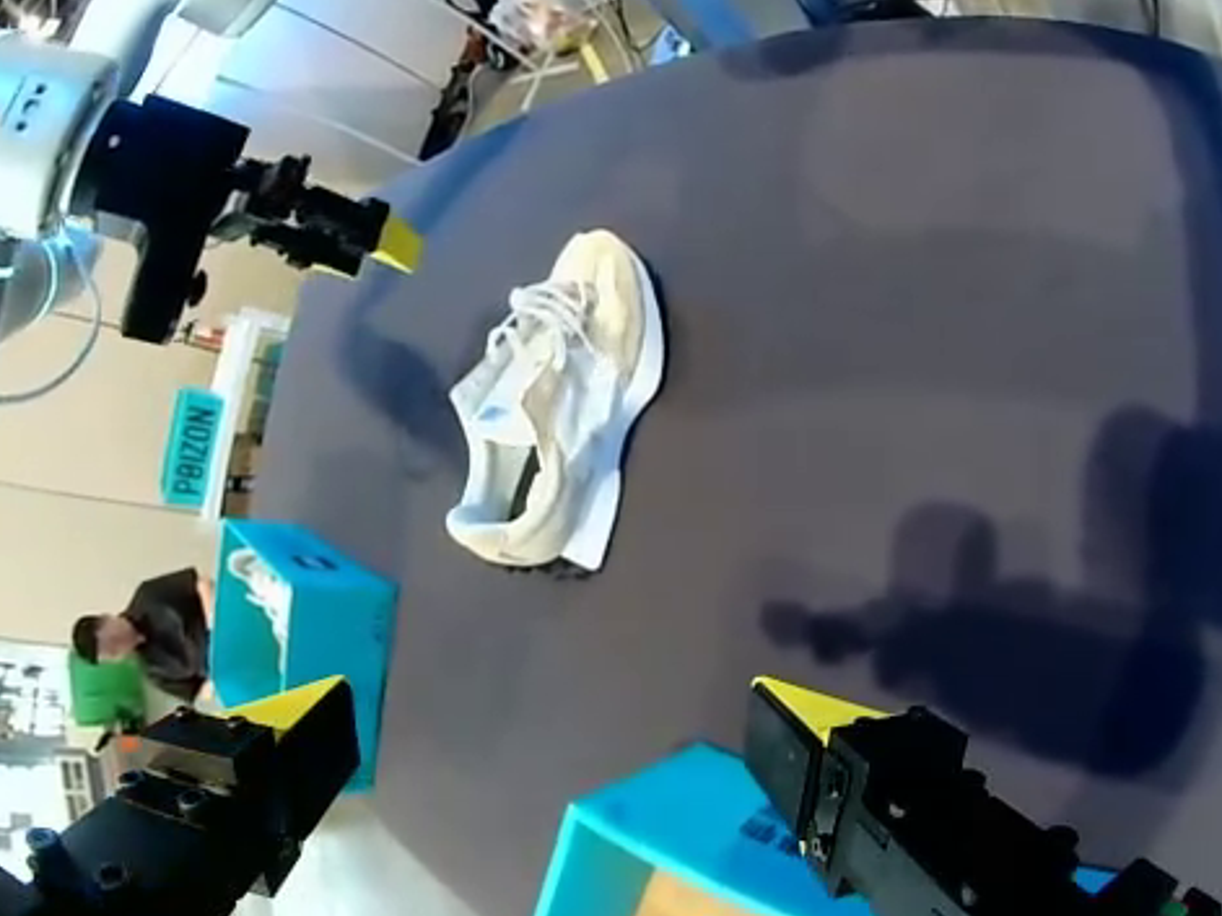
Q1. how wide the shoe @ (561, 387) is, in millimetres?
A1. About 128 mm.

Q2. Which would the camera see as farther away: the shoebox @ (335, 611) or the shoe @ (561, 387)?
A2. The shoebox, it's more distant.

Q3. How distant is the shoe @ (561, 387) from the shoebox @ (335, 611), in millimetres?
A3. 388 mm

